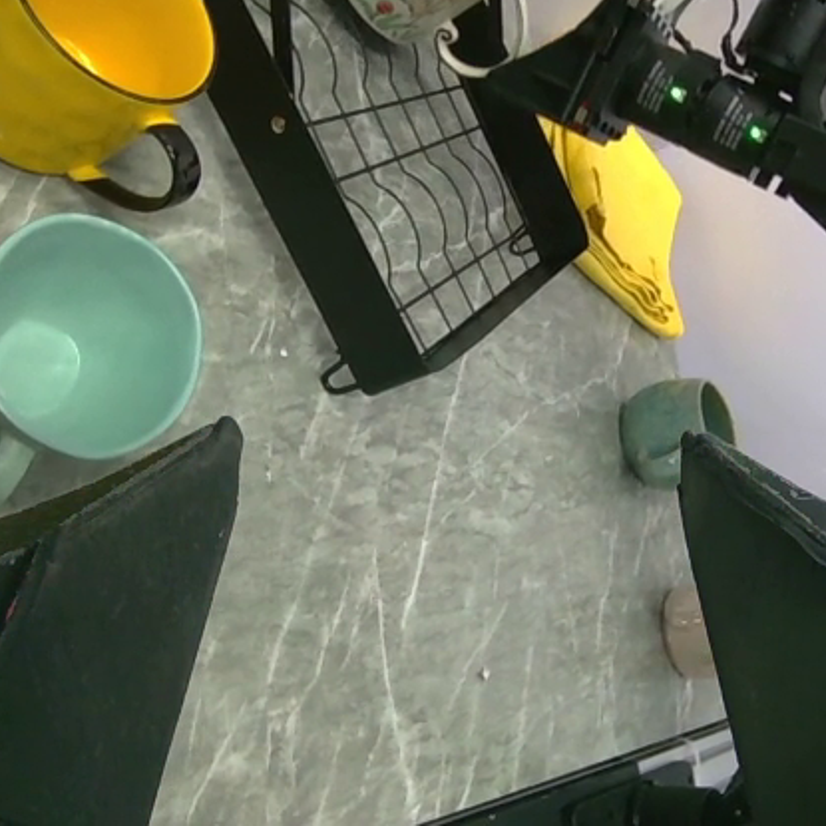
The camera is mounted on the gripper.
Say whether the teal-glazed mug located at <78, 357> appears up or down from the glossy yellow mug located at <122, 50> in the image.
Down.
Which direction, right or left, takes the gripper closer to the teal-glazed mug located at <78, 357>?
Left.
gripper goes 5.9 centimeters forward, fingertips short of the teal-glazed mug located at <78, 357>? Yes or no?
Yes.
Would translating the glossy yellow mug located at <122, 50> in the image's +x direction increase its horizontal distance from the gripper? Yes or no?
No.
If we drive the gripper forward 14 centimeters, do the fingertips go past the point where they'd be even with the glossy yellow mug located at <122, 50>? Yes or no?
No.
